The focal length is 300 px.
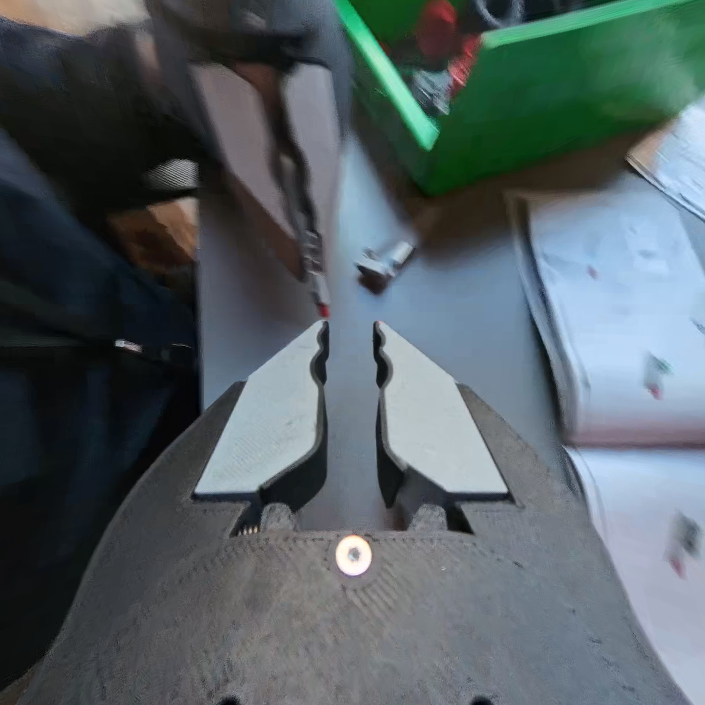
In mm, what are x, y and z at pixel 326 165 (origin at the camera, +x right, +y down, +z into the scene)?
(-14, -99, 156)

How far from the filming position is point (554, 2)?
250 millimetres

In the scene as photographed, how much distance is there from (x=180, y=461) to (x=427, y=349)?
16.1cm

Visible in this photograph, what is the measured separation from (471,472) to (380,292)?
16.0cm

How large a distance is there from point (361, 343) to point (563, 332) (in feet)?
0.418

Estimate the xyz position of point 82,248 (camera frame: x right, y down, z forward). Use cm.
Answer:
(-20.9, -8.1, 22.9)

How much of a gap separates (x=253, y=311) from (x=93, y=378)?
124mm

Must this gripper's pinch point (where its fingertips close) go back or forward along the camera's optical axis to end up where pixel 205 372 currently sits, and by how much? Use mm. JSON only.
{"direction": "forward", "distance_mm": 39}

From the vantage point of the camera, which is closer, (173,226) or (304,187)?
(304,187)

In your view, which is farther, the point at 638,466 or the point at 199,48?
the point at 638,466

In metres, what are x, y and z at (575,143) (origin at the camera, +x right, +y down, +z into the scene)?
(0.182, -0.171, 0.242)

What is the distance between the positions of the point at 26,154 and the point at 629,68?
1.438 feet

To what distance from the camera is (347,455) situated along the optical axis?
0.584ft

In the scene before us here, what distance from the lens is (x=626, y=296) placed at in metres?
0.203

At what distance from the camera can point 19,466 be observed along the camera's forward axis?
0.166 m

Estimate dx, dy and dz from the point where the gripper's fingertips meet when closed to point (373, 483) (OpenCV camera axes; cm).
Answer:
(1.3, 9.1, 2.0)

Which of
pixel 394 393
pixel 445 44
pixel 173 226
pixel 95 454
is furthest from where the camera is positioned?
pixel 173 226

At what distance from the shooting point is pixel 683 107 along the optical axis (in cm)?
25.5

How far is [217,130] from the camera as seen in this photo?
5.43 inches

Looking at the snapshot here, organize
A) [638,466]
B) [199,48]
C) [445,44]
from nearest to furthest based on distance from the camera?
1. [199,48]
2. [638,466]
3. [445,44]

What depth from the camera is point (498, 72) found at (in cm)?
15.1

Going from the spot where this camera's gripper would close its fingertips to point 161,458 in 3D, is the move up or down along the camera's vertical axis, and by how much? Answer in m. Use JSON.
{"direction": "down", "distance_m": 0.039}

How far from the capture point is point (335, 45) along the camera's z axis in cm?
15.0

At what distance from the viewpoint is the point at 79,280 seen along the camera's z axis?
0.216 m

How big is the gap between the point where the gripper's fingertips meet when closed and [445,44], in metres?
0.306

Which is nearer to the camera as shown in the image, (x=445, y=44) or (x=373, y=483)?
(x=373, y=483)

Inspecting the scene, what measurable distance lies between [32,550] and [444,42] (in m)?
0.499
